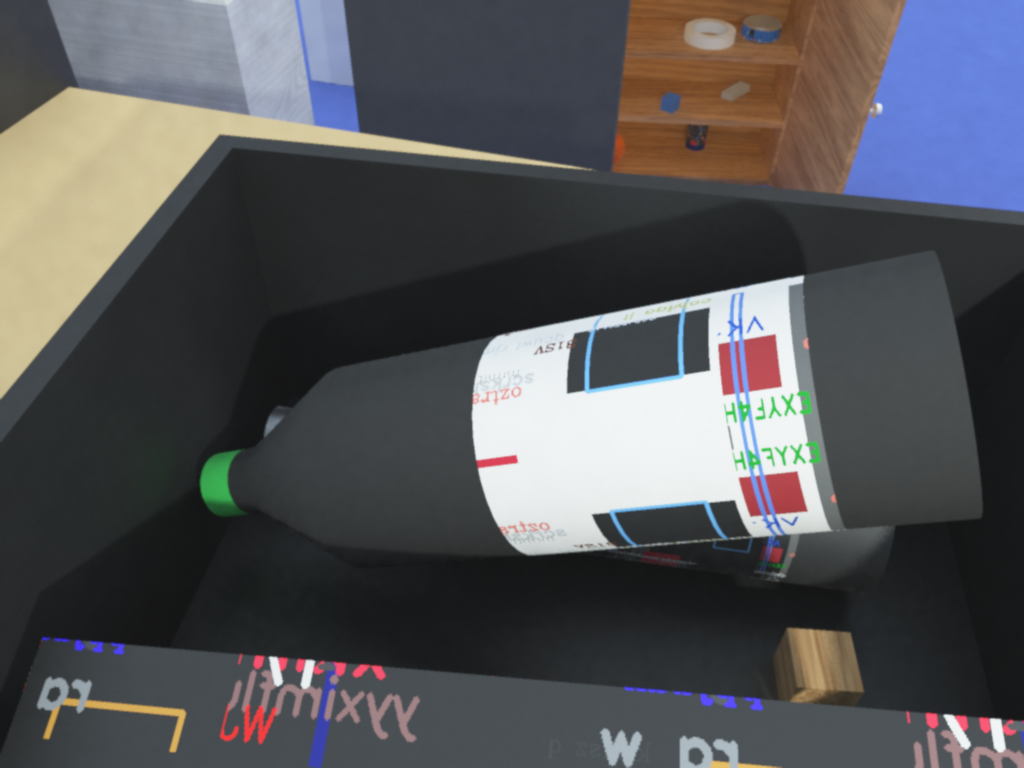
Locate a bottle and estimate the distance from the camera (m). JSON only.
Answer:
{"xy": [635, 429], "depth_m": 0.277}

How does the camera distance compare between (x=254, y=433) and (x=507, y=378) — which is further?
(x=254, y=433)

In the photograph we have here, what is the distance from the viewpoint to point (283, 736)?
0.804 feet

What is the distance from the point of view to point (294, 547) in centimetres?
44.1

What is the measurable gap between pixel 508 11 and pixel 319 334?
4.277ft

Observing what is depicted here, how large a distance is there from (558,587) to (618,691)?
18.7 cm

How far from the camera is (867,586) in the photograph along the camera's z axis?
394 mm

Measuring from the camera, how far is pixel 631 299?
42.6 cm

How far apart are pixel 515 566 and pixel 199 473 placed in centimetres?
16.2

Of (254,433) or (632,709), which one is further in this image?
(254,433)

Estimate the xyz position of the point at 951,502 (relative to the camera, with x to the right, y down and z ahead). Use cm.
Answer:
(13.2, 3.6, 25.5)

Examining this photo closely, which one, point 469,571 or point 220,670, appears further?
point 469,571

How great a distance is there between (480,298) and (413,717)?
0.24m

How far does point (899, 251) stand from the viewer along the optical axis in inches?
15.10

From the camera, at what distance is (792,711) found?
23.3cm

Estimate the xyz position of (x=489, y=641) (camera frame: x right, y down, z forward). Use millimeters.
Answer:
(-11, 122, 405)

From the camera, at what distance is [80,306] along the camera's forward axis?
0.32 metres

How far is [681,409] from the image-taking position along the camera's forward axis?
0.27 m
